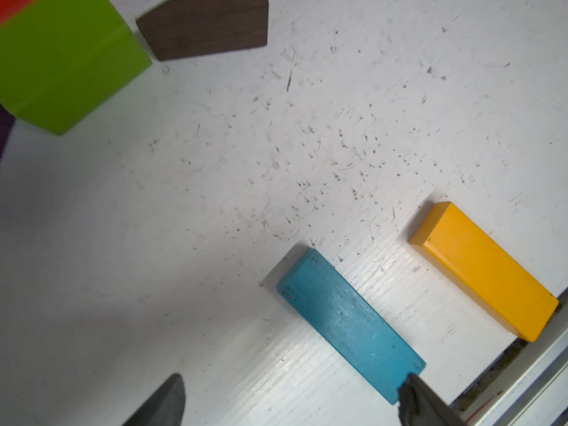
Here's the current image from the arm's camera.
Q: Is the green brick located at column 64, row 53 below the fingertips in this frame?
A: No.
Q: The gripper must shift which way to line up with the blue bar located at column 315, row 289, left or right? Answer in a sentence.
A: Compared with the jaws, the blue bar located at column 315, row 289 is off to the right.
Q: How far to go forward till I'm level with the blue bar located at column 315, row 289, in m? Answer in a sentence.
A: Only counting the approach direction, the blue bar located at column 315, row 289 is forward of the fingertip plane by 0.053 m.
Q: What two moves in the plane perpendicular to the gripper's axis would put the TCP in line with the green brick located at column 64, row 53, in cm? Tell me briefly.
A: Shift 9.6 cm left and 10.0 cm up.
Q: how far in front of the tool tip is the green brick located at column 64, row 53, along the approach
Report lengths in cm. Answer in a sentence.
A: Only counting the approach direction, the green brick located at column 64, row 53 is forward of the fingertip plane by 7.1 cm.
